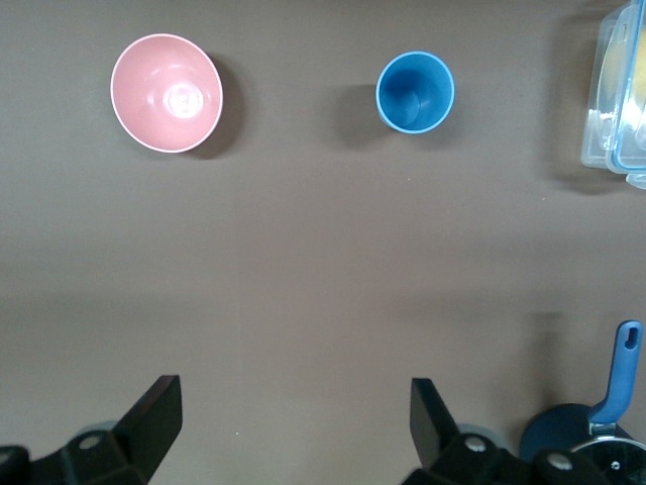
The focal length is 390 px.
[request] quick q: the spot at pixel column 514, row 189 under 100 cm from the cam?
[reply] Yes
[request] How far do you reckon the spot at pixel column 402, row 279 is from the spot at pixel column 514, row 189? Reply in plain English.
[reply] My estimate is 19.9 cm.
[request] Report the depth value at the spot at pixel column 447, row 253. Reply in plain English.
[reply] It's 55.8 cm away.
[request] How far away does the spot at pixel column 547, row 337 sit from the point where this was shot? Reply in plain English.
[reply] Depth: 58.2 cm.
